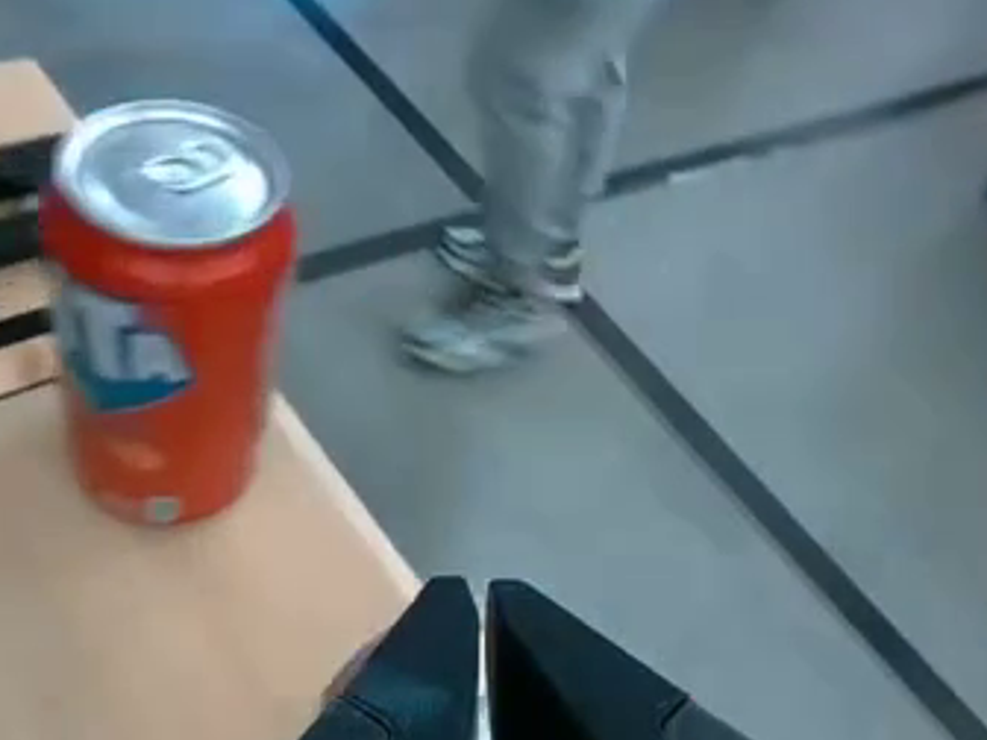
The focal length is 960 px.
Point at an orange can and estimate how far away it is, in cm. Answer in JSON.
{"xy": [168, 227], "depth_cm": 22.5}
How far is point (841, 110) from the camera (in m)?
2.597
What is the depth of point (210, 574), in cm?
30.8
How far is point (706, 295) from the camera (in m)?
2.012
